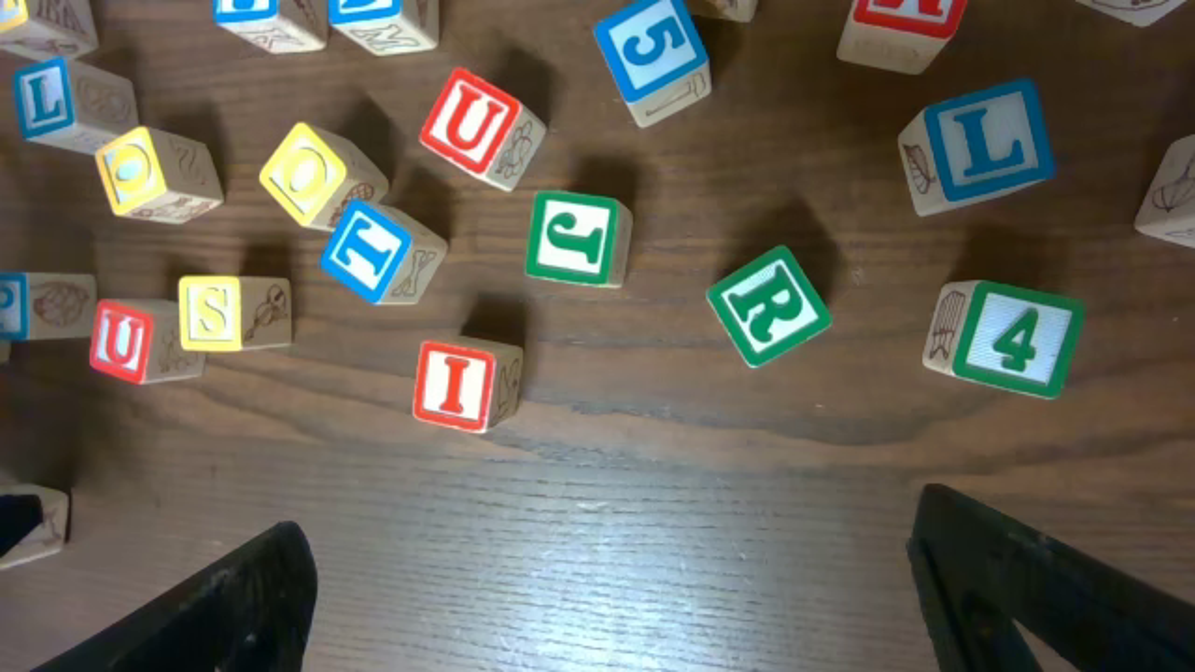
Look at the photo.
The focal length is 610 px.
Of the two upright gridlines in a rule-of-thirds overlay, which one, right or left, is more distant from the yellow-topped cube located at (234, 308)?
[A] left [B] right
B
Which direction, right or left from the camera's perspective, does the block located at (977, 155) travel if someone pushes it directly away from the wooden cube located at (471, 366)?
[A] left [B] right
B
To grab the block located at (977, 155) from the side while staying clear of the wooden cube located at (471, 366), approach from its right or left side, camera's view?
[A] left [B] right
B
